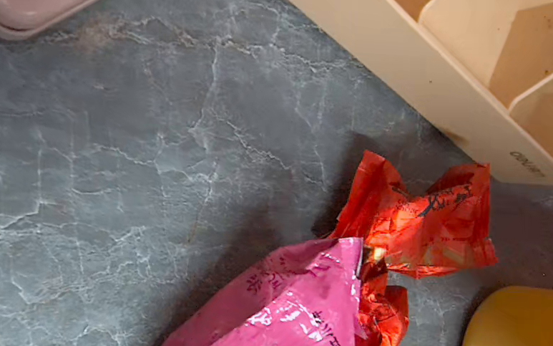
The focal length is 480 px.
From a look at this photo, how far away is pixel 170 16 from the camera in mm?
226

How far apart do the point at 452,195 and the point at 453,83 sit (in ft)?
0.172

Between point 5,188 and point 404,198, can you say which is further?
point 404,198

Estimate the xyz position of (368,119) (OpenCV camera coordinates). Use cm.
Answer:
(4.6, -2.7, 31.0)

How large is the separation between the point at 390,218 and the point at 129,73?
0.151 metres

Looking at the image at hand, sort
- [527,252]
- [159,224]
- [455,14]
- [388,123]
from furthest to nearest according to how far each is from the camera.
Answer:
[527,252]
[388,123]
[455,14]
[159,224]

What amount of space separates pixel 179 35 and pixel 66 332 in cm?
13.9

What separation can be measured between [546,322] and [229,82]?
0.775ft

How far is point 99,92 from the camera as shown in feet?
0.668

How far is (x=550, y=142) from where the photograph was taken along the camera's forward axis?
1.236ft

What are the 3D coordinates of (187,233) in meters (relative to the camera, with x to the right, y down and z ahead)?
(-0.044, 0.028, 0.235)

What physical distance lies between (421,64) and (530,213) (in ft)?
0.624

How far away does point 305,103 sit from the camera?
27.9 cm

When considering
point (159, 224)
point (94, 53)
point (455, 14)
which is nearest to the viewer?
point (94, 53)

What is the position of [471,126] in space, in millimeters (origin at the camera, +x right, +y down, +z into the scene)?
(101, -22, 323)

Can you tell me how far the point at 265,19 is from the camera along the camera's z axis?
0.260 m

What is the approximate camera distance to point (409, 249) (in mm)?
284

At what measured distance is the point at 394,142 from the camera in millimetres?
325

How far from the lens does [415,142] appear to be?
0.336 m

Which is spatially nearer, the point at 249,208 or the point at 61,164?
the point at 61,164

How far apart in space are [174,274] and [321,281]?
0.221 feet

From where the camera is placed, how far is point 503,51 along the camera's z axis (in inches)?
12.64

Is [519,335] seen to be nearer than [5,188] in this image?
No
